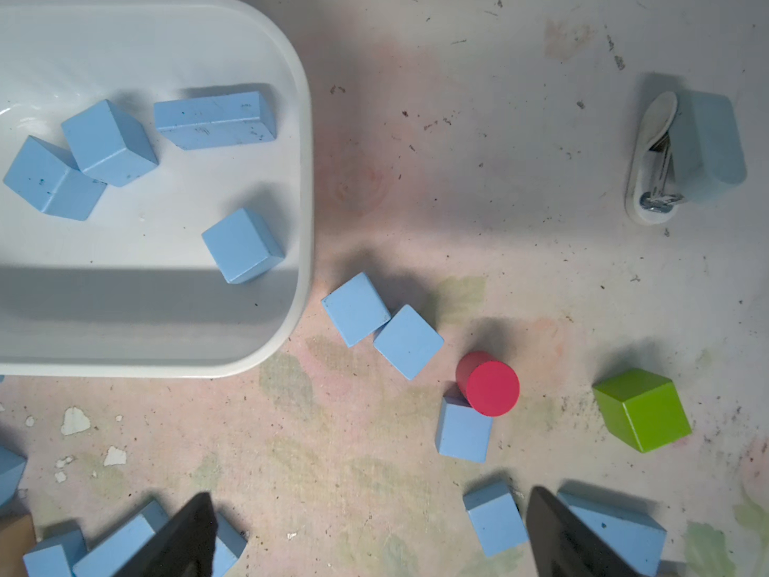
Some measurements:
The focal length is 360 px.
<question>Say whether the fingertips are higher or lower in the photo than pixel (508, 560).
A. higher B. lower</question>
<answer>A</answer>
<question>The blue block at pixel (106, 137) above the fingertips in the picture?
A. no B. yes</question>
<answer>B</answer>
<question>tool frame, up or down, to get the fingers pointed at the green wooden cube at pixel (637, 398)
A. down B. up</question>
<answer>A</answer>
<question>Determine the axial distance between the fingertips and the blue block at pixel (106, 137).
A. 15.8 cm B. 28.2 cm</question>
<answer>A</answer>
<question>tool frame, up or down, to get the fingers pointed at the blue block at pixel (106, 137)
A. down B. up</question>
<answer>B</answer>
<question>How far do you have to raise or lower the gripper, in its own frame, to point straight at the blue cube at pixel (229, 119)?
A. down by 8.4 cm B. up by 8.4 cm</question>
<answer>B</answer>
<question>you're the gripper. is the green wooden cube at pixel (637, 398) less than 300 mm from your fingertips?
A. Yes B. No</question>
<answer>A</answer>
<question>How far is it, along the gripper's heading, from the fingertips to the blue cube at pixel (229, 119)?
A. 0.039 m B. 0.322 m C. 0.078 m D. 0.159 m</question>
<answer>D</answer>
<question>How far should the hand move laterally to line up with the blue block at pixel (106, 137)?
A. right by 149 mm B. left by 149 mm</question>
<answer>B</answer>
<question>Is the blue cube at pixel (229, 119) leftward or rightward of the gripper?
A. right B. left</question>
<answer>B</answer>
